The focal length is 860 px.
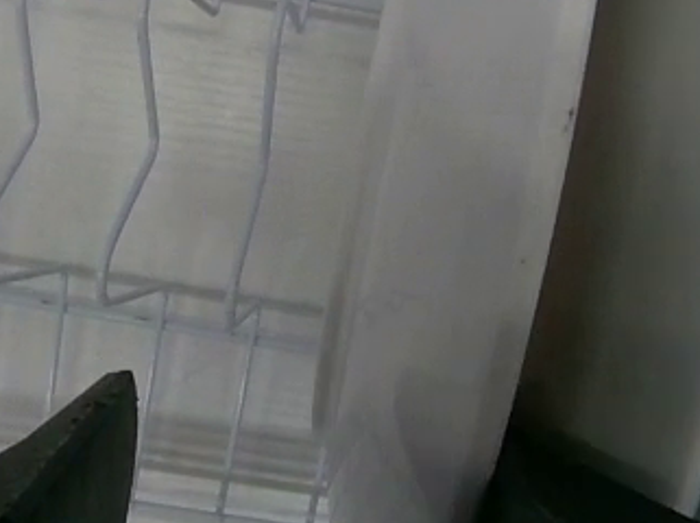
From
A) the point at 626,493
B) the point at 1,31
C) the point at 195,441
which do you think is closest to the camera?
the point at 626,493

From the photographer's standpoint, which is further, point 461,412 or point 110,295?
point 110,295

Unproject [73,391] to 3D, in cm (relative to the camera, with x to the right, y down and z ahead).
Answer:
(-9.4, 4.4, 28.5)

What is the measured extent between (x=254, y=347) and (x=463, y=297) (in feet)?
0.613

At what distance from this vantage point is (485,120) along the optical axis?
113mm

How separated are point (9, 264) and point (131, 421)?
15.3 cm

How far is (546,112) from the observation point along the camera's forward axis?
97 millimetres

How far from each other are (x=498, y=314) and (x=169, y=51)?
207 millimetres

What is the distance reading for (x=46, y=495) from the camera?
0.092 metres

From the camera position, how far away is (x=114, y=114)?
277 mm

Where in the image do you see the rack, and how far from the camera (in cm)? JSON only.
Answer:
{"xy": [14, 125], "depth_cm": 27.4}

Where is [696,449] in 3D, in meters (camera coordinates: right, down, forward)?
(0.039, 0.022, 0.101)

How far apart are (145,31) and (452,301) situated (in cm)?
19.7

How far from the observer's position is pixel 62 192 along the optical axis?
27.8 cm

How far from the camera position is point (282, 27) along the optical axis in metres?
0.281

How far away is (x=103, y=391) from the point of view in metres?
0.133

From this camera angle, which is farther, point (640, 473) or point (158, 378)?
point (158, 378)

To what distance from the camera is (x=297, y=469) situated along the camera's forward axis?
298 millimetres
